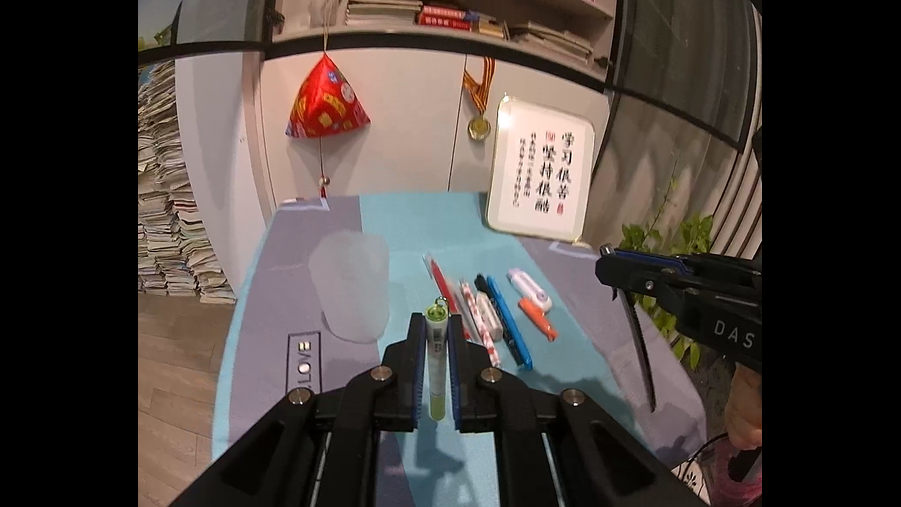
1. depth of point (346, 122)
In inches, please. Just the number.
20.1
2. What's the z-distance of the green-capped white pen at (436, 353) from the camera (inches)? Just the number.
4.6
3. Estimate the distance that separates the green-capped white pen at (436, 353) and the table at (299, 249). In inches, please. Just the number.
12.8
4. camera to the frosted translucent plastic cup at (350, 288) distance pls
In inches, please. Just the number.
8.2
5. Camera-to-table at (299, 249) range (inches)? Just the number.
13.9
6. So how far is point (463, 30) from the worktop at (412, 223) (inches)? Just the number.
20.9
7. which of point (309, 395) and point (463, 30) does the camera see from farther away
point (463, 30)
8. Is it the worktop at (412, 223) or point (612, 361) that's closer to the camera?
point (612, 361)
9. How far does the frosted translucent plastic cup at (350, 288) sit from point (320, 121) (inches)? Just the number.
15.9
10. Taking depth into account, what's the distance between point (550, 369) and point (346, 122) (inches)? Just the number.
23.4
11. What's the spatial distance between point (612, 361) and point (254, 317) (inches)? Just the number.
17.4
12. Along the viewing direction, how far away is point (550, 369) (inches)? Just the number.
10.2
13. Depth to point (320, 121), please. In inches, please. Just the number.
17.0
